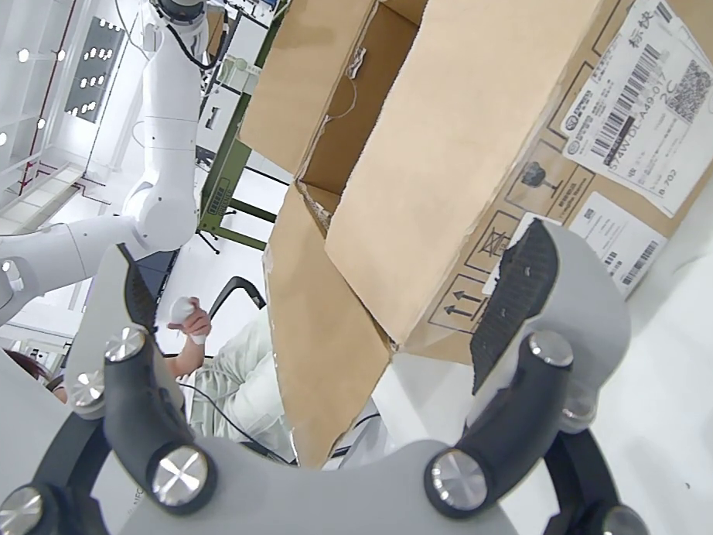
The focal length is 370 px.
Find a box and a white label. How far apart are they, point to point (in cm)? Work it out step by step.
Box: at (472, 85), depth ≈ 19.9 cm
White label: at (649, 94), depth ≈ 17.4 cm
Difference across the image ≈ 8.4 cm
Depth difference = 19.9 - 17.4 = 2.5 cm
Distance = sqrt(difference across the image^2 + depth difference^2) = sqrt(8.4^2 + 2.5^2) = 8.8 cm
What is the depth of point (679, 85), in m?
0.176
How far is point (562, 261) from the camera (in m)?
0.082
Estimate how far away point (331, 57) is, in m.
0.433
